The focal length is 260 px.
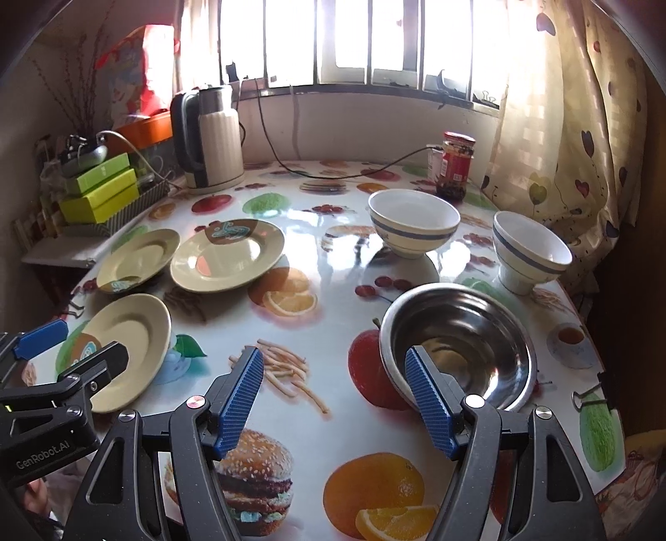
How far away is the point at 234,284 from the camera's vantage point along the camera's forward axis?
24.4 cm

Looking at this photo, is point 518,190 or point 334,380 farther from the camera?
point 518,190

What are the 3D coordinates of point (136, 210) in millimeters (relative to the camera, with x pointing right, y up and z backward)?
(-449, 165, -443)

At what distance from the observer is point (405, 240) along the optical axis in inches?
10.23

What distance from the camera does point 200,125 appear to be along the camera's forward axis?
1.293 feet

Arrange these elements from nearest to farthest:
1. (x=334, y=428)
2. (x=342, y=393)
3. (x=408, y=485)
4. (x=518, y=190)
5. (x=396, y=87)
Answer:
(x=408, y=485)
(x=334, y=428)
(x=342, y=393)
(x=518, y=190)
(x=396, y=87)

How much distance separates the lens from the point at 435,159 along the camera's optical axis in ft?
1.597

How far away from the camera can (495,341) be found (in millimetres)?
185

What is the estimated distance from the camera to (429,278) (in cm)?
27.8

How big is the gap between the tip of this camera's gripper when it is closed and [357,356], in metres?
0.081

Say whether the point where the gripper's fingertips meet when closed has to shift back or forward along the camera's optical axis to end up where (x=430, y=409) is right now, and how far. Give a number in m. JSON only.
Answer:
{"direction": "back", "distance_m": 0.050}

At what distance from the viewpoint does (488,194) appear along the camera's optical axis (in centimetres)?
54.6

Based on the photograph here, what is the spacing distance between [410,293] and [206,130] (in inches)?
19.42

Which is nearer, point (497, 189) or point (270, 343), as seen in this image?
point (270, 343)

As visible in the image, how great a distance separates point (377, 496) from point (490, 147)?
0.808 metres

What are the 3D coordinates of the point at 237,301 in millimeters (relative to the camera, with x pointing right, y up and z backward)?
(-97, -20, -250)

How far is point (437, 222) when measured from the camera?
298 mm

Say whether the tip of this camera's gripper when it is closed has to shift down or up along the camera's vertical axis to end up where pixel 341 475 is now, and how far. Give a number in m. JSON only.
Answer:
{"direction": "down", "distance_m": 0.088}

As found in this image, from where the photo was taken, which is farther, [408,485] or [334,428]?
[334,428]

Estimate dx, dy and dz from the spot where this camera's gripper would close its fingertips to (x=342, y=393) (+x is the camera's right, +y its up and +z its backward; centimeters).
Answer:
(0.7, -4.6, -5.0)

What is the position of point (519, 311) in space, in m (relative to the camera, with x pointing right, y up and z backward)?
(0.213, -0.032, -0.234)

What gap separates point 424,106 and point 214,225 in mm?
595

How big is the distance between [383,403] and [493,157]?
0.644m

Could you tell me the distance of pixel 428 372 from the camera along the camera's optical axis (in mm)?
89

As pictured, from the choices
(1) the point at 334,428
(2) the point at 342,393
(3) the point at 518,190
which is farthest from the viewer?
(3) the point at 518,190

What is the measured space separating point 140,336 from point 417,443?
0.885ft

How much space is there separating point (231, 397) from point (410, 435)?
135mm
